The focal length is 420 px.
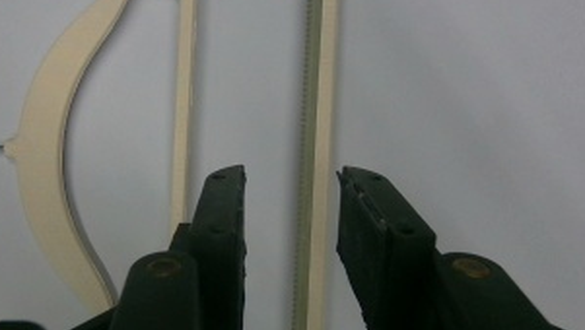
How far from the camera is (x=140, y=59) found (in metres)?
0.173

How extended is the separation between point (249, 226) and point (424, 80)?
0.311ft

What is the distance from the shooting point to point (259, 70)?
177 mm

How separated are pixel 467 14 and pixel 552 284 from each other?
11.8 centimetres

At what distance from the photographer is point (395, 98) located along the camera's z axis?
18.1cm

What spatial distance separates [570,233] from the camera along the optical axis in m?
0.184

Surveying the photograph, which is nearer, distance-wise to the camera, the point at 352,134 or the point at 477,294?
the point at 477,294

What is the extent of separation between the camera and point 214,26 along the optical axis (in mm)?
176

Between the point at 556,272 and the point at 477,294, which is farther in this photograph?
the point at 556,272

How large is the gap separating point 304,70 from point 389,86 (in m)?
0.036

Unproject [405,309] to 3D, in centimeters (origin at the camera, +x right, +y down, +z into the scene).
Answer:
(2.0, 2.6, 7.6)

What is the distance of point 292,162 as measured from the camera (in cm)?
17.6

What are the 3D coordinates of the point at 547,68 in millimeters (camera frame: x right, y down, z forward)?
(106, -40, 186)

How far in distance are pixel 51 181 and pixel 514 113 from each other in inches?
7.70

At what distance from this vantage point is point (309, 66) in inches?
7.02

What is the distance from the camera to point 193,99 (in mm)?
174

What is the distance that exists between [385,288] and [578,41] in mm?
169

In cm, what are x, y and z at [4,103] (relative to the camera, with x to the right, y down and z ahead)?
(-12.1, -2.6, 16.8)

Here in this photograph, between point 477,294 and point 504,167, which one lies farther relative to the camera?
point 504,167

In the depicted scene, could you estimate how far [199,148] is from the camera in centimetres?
17.4

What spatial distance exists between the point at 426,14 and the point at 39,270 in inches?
7.66
